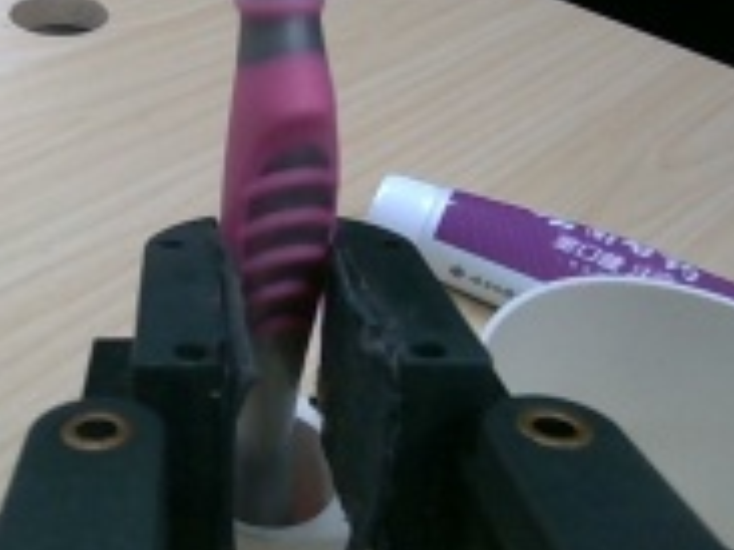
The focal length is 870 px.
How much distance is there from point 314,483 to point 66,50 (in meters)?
0.345

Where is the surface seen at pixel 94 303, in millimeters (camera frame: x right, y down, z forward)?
(-87, 9, 269)

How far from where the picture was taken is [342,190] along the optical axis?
34.5 centimetres

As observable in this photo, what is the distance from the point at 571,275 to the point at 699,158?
16.0 cm

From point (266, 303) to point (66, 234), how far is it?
0.719 feet

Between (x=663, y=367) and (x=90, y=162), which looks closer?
(x=663, y=367)

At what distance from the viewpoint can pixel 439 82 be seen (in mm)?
432

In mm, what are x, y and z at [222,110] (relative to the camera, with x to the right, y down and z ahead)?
(-63, -72, 373)

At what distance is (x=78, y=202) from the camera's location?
30.6cm

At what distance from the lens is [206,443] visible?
2.91 inches

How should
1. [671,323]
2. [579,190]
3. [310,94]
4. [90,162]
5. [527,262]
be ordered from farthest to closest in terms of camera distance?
[579,190] > [90,162] > [527,262] > [671,323] > [310,94]

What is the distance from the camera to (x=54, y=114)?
1.135ft

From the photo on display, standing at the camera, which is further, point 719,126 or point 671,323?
point 719,126

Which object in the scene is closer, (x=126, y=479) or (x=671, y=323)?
(x=126, y=479)

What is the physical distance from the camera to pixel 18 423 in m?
0.229

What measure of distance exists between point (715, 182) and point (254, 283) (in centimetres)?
35.1

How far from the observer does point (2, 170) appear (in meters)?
0.311

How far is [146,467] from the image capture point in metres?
0.063

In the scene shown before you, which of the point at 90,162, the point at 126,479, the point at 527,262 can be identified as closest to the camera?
the point at 126,479

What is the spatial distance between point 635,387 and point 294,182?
4.20 inches

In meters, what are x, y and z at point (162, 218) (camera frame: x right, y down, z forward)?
(-0.075, -0.020, 0.310)

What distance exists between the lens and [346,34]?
453mm

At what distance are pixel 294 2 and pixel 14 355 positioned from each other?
0.191 m
